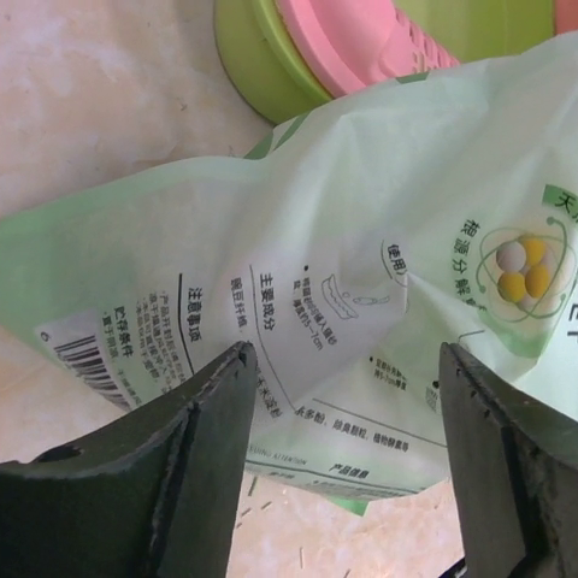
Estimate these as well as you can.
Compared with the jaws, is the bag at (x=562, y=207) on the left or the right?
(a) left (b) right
(b) right
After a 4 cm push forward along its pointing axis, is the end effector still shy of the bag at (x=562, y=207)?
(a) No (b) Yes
(a) No
